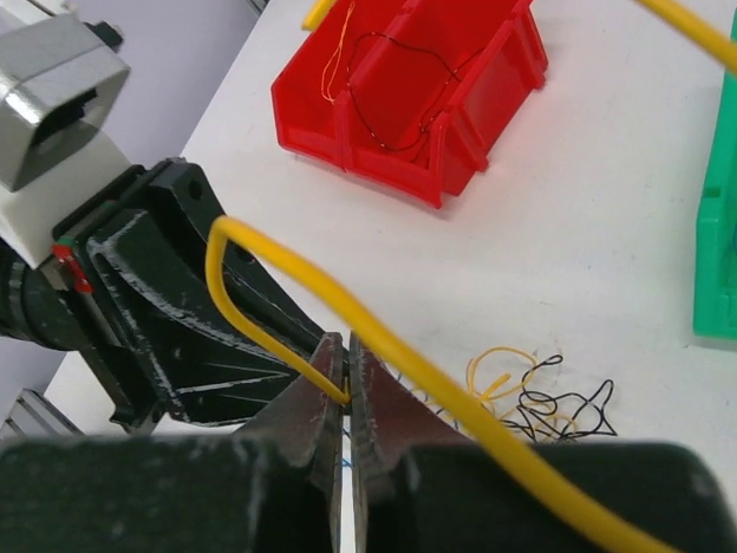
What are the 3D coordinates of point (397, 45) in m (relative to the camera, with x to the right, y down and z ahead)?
(0.025, -0.206, 0.457)

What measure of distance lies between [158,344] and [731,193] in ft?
0.937

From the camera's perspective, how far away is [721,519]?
0.031m

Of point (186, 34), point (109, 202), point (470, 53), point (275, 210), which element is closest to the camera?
point (109, 202)

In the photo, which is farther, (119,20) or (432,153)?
(119,20)

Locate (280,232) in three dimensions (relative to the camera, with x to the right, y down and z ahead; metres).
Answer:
(-0.095, -0.047, 0.543)

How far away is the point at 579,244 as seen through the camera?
0.364 m

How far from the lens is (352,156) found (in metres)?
0.469

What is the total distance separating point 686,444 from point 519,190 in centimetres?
21.3

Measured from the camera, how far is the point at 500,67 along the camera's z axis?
15.87 inches

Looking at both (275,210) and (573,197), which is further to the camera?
(275,210)

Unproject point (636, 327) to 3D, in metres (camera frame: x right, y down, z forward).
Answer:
(0.166, 0.032, 0.320)

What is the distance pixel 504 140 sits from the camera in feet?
1.446

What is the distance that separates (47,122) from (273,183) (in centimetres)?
45.4

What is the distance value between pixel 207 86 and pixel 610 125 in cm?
65.9

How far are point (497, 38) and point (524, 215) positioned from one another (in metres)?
0.134

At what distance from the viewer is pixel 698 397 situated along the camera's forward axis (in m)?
0.287

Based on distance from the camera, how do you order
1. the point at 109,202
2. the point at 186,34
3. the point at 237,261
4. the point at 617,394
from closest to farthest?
the point at 109,202 < the point at 237,261 < the point at 617,394 < the point at 186,34

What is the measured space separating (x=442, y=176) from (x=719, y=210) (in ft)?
0.629

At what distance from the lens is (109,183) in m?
0.189

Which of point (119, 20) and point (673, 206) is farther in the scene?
point (119, 20)

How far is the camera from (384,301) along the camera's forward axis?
43.1 cm

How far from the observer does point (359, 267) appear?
18.21 inches
